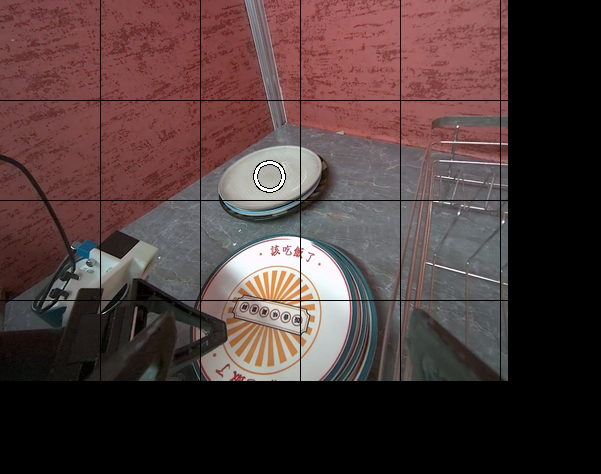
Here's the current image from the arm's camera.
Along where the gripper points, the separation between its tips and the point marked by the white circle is 15.3 inches.
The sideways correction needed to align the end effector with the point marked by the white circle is 1.4 inches left.
